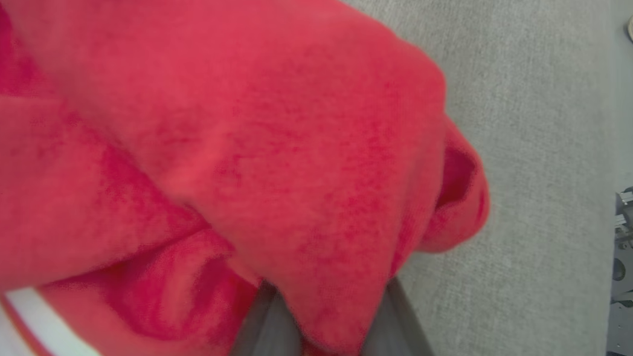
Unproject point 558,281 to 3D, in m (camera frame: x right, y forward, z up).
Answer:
(0.099, 0.116, -0.043)

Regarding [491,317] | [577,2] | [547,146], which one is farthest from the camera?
[577,2]

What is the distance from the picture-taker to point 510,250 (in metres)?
0.116

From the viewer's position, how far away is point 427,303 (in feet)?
0.339

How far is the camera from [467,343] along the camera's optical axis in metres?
0.102

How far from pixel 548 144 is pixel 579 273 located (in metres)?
0.058

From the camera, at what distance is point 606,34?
0.550 ft

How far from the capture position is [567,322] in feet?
0.369

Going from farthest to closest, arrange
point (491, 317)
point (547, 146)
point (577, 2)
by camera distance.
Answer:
point (577, 2) > point (547, 146) > point (491, 317)

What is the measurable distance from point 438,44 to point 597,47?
0.352 feet

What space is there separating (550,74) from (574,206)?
0.230 feet

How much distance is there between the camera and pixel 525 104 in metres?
0.139

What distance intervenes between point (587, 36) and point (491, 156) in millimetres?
116

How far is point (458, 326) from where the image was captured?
10.3cm

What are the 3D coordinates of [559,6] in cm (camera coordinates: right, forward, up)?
(14.4, 16.7, 10.2)

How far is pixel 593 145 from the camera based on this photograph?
142 millimetres

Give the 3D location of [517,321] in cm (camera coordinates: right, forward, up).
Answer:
(7.6, 10.8, -5.4)

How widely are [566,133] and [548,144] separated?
1.5cm

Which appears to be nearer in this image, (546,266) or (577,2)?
(546,266)

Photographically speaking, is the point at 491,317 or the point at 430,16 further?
the point at 430,16

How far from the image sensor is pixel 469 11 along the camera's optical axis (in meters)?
0.151

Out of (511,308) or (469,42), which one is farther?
(469,42)
